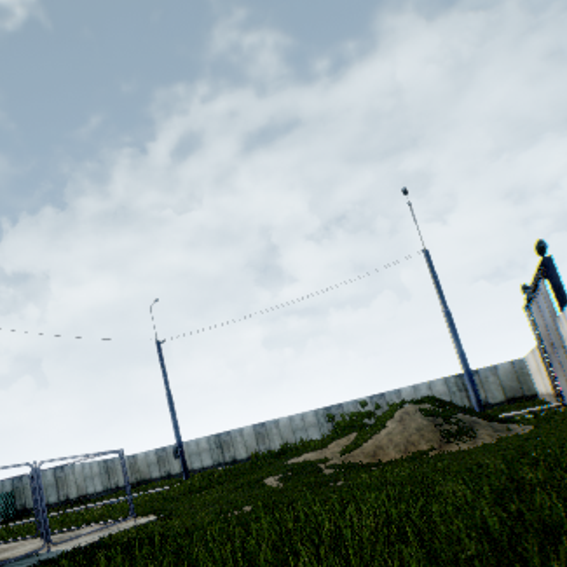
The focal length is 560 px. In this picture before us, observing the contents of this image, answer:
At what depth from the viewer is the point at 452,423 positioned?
62.5 ft

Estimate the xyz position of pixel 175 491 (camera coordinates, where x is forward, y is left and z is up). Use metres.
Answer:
(20.31, 4.20, -7.99)

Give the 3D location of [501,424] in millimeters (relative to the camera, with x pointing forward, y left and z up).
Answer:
(19459, -6907, -4764)

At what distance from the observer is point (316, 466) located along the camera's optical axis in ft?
58.7

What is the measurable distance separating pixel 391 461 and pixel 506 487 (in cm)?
1193

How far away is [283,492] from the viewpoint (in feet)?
46.0

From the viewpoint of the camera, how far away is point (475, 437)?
18302 millimetres

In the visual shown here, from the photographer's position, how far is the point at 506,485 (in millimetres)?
6744

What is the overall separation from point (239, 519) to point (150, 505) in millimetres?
8489

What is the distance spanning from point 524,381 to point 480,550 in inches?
1735

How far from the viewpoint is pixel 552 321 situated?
85.3 ft

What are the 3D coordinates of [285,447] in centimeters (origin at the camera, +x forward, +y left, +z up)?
(2116, 7, -635)

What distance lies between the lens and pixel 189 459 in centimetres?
5275

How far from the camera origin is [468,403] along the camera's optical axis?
46.5 metres

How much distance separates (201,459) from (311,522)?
157ft

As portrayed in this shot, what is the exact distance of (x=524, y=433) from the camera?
17809mm

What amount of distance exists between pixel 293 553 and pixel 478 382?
4369 cm
